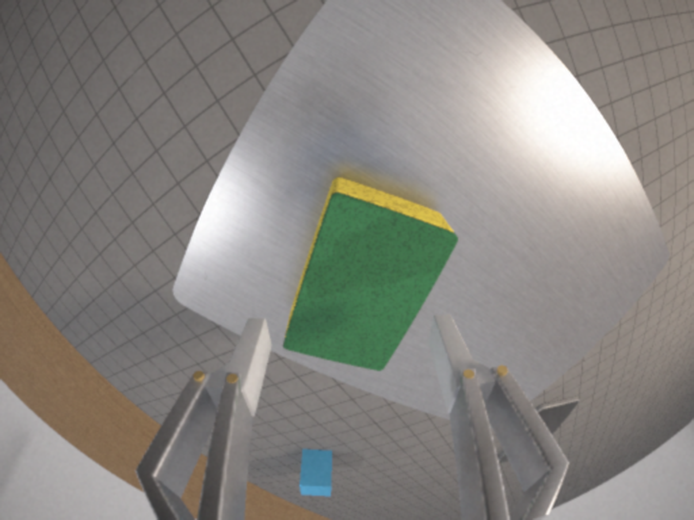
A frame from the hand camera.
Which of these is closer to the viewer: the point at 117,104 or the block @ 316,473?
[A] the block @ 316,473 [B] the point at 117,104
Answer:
B
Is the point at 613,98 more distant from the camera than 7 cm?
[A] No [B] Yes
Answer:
B
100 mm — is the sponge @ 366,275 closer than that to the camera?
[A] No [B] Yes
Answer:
A
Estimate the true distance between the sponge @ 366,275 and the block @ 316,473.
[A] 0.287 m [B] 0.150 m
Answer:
A
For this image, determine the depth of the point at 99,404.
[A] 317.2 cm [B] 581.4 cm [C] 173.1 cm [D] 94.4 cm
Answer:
C
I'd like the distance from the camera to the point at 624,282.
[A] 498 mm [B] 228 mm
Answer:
B
